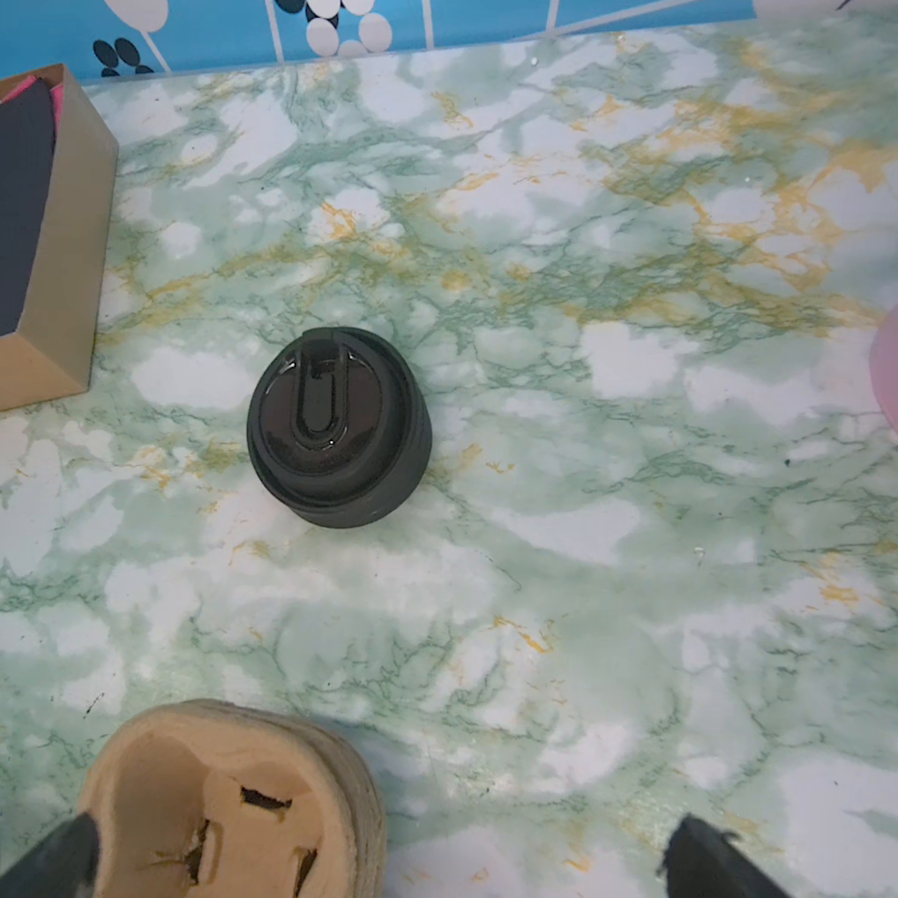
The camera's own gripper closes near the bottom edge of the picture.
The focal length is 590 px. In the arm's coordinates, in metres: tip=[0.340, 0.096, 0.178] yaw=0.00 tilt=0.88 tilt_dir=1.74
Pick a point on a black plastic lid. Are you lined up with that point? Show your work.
Black plastic lid: pixel (339, 416)
Spot straight below the gripper: (443, 813)
Error right in the picture ~ -0.039 m
Error up in the picture ~ 0.158 m
Picture right, in the arm's axes = (cos(yaw), sin(yaw)) = (cos(0.00), sin(0.00)) = (1.000, 0.000)
Picture up, in the arm's axes = (-sin(yaw), cos(yaw)) = (0.000, 1.000)
Move = error right * picture right + error up * picture up = -0.039 * (1.000, 0.000) + 0.158 * (0.000, 1.000) = (-0.039, 0.158) m
New position = tip + move = (0.340, 0.096) + (-0.039, 0.158) = (0.301, 0.254) m
Length of the move = sqrt((-0.039)**2 + 0.158**2) = 0.163 m
Lined up (within 0.02 m)? 0.163 >= 0.02, so no
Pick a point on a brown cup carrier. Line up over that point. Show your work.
Brown cup carrier: pixel (233, 803)
Spot straight below the gripper: (443, 813)
Error right in the picture ~ -0.079 m
Error up in the picture ~ 0.003 m
Picture right, in the arm's axes = (cos(yaw), sin(yaw)) = (cos(0.00), sin(0.00)) = (1.000, 0.000)
Picture up, in the arm's axes = (-sin(yaw), cos(yaw)) = (0.000, 1.000)
Move = error right * picture right + error up * picture up = -0.079 * (1.000, 0.000) + 0.003 * (0.000, 1.000) = (-0.079, 0.003) m
New position = tip + move = (0.340, 0.096) + (-0.079, 0.003) = (0.261, 0.099) m
Length of the move = sqrt((-0.079)**2 + 0.003**2) = 0.079 m
Lined up before the move (within 0.02 m)? 0.079 >= 0.02, so no
